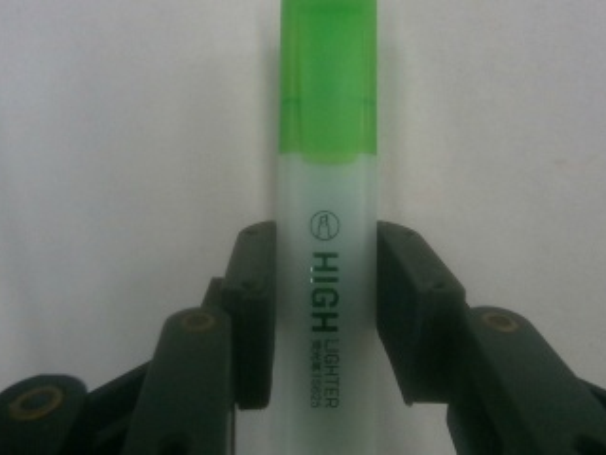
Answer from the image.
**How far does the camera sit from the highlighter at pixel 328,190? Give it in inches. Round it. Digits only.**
3

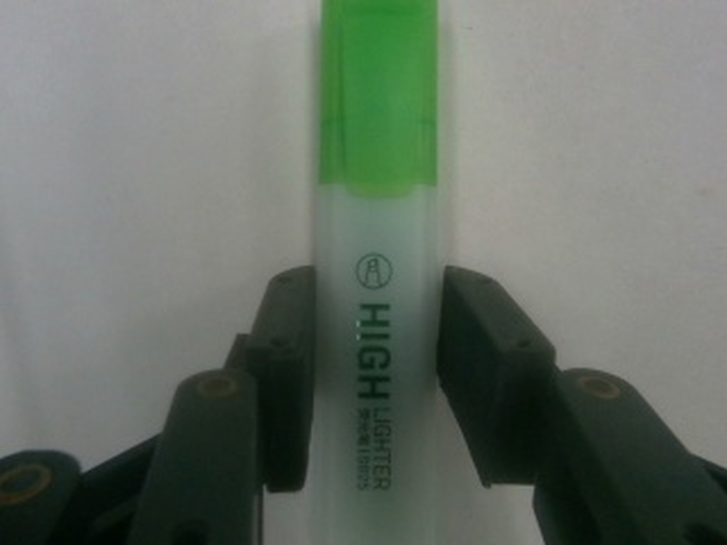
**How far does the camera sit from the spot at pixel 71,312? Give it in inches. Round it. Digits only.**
4

